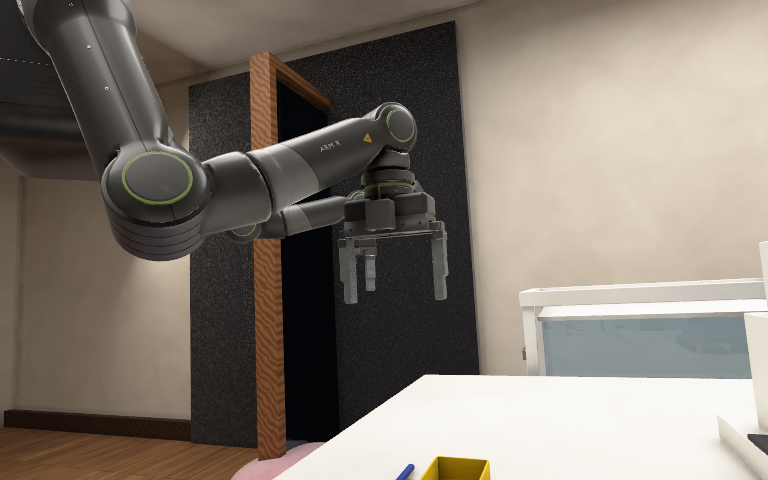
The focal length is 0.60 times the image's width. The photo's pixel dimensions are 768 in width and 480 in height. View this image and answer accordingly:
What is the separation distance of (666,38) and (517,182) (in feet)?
3.487

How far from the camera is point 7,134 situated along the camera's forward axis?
0.618 meters

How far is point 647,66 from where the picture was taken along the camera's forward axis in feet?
8.285

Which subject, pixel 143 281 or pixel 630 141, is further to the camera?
pixel 143 281

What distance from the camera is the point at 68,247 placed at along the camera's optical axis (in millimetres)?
3965

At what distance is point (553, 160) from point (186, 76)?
2807mm

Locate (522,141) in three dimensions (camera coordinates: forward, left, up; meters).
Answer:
(2.723, -0.801, 0.570)

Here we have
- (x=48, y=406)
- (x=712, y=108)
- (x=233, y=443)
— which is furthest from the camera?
(x=48, y=406)

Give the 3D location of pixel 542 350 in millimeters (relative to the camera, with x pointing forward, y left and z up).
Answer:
(1813, -610, -426)

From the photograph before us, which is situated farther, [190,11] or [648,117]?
[190,11]

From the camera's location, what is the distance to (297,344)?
247.7cm

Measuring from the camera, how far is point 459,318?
2.647 metres

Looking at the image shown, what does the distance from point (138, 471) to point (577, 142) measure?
3137 mm

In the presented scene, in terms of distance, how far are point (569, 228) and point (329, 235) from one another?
1.404 metres

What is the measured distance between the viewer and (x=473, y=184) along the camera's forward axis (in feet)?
9.196

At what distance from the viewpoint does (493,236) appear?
2737 millimetres

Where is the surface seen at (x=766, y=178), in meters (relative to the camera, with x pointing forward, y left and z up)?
(2.300, -1.868, 0.300)

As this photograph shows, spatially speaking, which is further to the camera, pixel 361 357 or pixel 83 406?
pixel 83 406

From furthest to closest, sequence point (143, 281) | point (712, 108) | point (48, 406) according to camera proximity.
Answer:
point (48, 406), point (143, 281), point (712, 108)

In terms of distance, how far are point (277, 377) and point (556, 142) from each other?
1953 millimetres

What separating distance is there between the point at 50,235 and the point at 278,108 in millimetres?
2864

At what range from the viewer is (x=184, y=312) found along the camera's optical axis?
3480 mm

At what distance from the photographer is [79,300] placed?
3869mm
